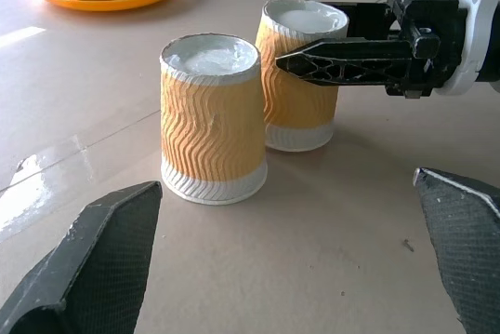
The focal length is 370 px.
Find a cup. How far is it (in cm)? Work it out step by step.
Location: (213, 165)
Edges: (212, 33), (214, 204)
Size in pixels = √((214 - 212)² + (204 - 33)²) = 171 px
Real size ≈ 10.5 cm
Depth = focal length · real size / size in pixels = 370 · 10.5 / 171 = 22.7 cm
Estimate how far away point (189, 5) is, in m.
0.487
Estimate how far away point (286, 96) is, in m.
0.251
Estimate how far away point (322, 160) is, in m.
0.272
